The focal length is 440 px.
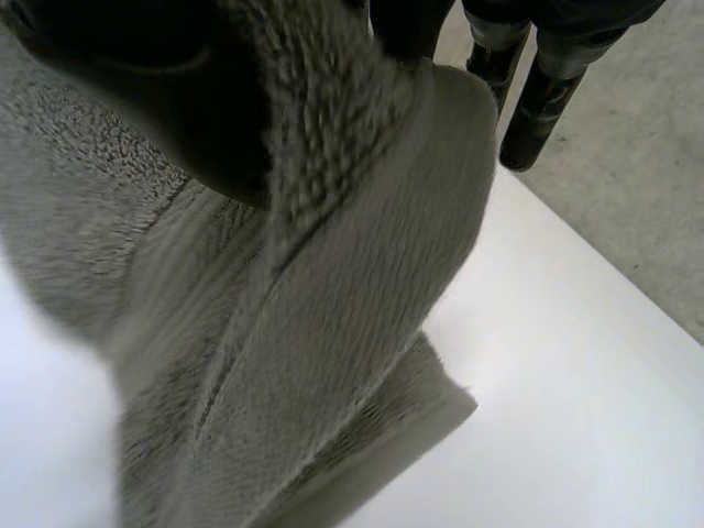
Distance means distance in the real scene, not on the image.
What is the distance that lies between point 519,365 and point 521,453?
78 millimetres

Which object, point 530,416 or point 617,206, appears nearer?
point 530,416

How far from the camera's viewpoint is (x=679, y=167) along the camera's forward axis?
1.692ft

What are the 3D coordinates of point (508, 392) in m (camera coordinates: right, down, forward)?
(0.131, 0.108, 0.352)

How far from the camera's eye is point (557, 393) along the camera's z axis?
0.375 m

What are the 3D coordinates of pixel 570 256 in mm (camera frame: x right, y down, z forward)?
(281, -4, 545)

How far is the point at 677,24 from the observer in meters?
0.488

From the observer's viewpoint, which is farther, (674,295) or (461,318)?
(674,295)

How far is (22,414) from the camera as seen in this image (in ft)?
0.764

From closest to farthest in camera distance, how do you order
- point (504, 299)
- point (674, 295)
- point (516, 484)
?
point (516, 484), point (504, 299), point (674, 295)

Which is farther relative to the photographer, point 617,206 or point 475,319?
point 617,206

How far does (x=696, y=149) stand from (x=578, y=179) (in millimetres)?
130

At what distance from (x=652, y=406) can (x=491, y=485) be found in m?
0.229

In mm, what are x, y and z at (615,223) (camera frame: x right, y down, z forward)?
(356, -49, 573)

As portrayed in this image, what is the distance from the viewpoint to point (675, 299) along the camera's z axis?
54.8 centimetres

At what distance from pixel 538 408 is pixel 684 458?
165 millimetres

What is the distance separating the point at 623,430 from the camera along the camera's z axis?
1.245 ft

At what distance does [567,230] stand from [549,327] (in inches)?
8.66

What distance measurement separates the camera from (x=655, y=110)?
51.8cm

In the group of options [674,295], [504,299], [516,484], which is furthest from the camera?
[674,295]

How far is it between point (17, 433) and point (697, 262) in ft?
2.228

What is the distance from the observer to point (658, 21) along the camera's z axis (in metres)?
0.497

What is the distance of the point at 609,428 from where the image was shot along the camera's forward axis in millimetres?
375
